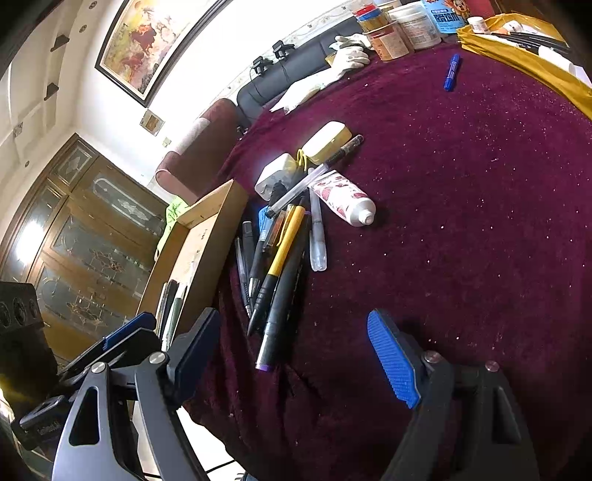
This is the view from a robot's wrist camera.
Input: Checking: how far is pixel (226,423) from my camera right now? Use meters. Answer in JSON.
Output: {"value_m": 0.143}
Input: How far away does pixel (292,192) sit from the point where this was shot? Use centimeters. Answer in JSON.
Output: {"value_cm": 21.6}
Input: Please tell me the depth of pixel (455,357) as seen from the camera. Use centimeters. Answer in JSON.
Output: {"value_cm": 8.8}
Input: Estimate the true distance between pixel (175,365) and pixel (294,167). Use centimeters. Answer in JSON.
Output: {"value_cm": 25.8}
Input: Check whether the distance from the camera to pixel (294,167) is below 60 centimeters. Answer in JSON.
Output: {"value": true}
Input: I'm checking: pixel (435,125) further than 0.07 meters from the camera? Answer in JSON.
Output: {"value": true}
